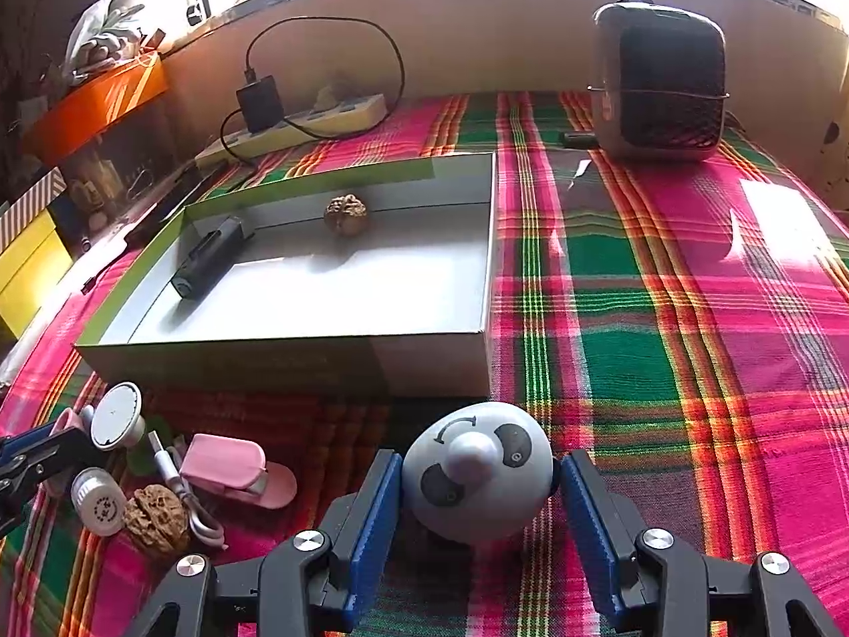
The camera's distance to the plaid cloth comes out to 17.1 cm.
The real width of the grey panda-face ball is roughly 4.5 cm.
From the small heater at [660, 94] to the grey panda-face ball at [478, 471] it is 29.2 cm.
